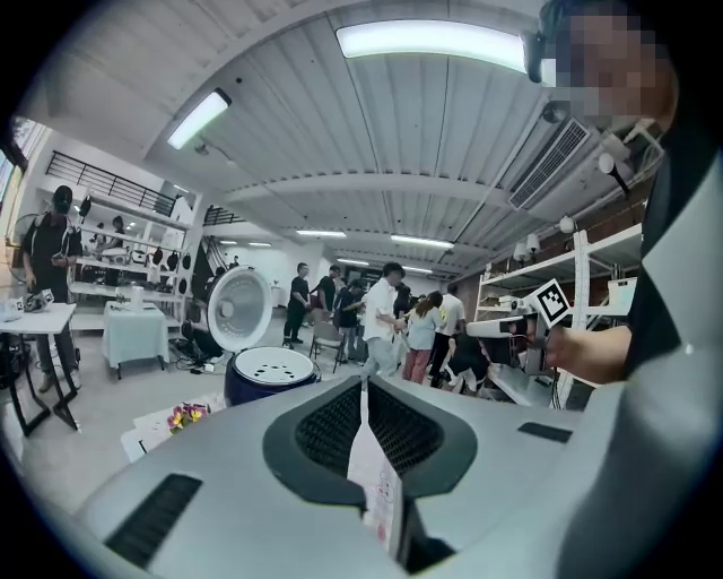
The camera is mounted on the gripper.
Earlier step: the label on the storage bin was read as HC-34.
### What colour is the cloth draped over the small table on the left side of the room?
The cloth is a pale blue-green colour.

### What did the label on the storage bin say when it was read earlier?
The storage bin's label was read as HC-34.

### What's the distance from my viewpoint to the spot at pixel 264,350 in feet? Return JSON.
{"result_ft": 1.7}

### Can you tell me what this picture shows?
A fisheye view from a gripper shows a large bright room with shelves, tables, an open-lidded appliance and a group of people standing around in the background.

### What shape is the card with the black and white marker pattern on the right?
It is square, tilted so that it looks like a diamond.

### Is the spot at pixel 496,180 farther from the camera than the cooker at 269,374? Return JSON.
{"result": true}

